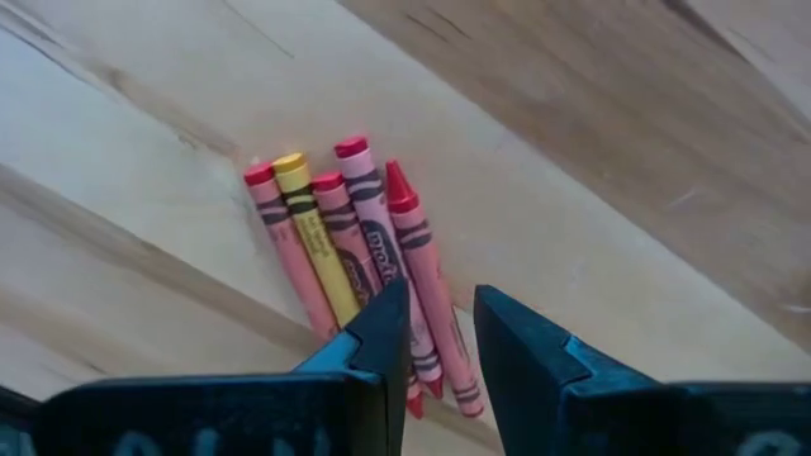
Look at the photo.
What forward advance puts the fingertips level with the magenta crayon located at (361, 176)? 7 mm
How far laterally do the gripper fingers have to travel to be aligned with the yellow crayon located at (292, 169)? 42 mm left
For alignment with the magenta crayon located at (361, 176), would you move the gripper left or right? Left
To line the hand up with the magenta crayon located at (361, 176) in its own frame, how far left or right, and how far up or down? 24 mm left, 31 mm up
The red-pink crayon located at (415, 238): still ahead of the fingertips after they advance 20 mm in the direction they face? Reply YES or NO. NO
